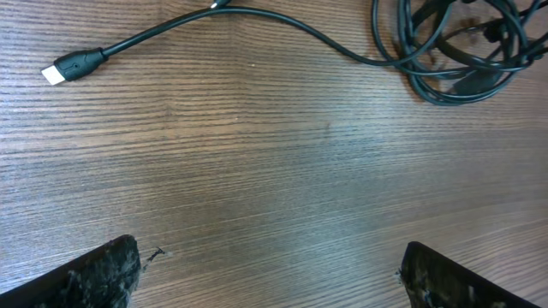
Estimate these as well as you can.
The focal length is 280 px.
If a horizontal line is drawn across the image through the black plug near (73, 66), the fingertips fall below it.
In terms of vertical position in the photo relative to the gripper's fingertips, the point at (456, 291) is further down.
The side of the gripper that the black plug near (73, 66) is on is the left.
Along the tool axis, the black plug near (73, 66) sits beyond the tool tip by 0.056m.
